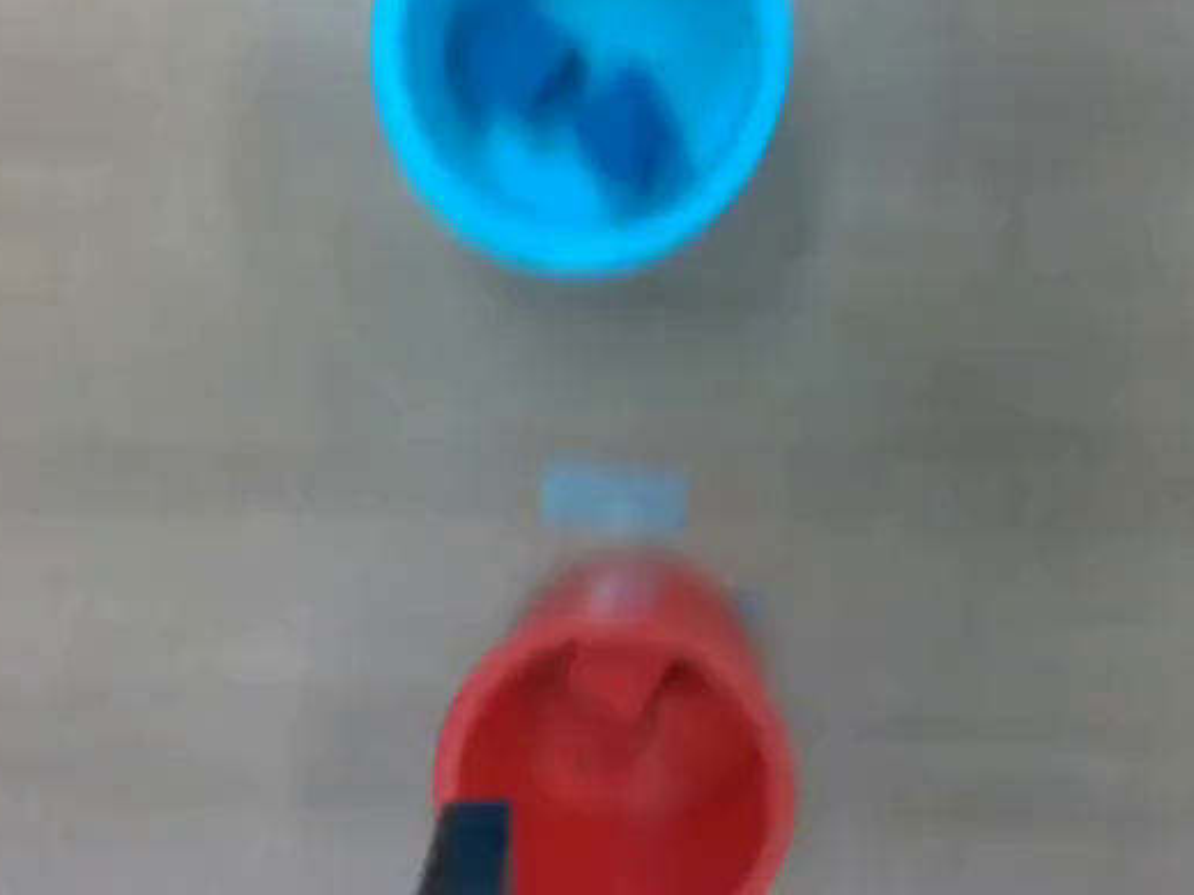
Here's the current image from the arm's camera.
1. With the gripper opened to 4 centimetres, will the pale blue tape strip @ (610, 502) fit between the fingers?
Yes
